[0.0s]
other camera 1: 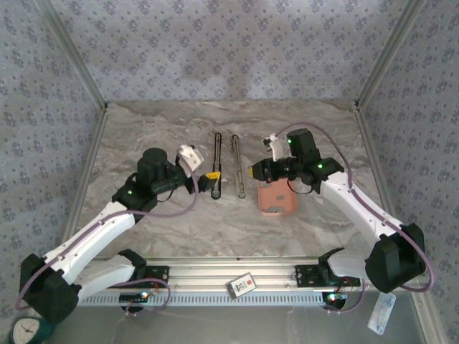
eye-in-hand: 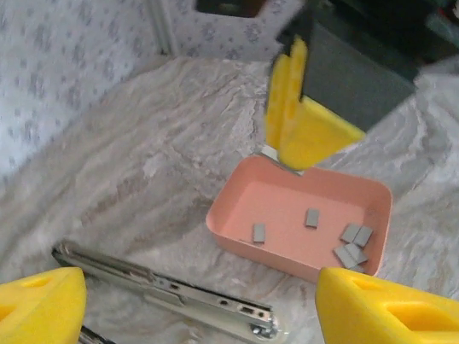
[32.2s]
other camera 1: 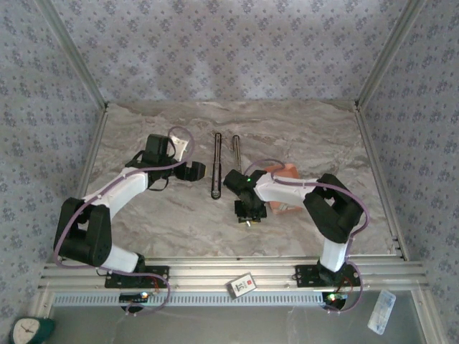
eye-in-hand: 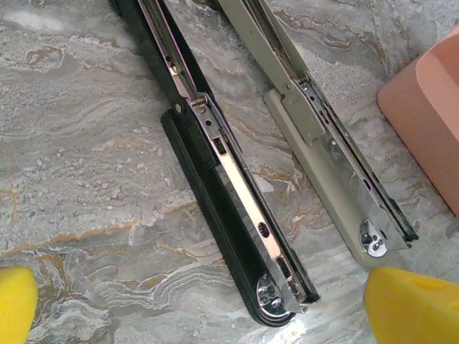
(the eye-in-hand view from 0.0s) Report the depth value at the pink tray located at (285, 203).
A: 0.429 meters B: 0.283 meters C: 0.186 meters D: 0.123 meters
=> A
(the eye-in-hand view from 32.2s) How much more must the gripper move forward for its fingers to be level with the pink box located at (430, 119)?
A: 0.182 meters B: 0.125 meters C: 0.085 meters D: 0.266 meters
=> A
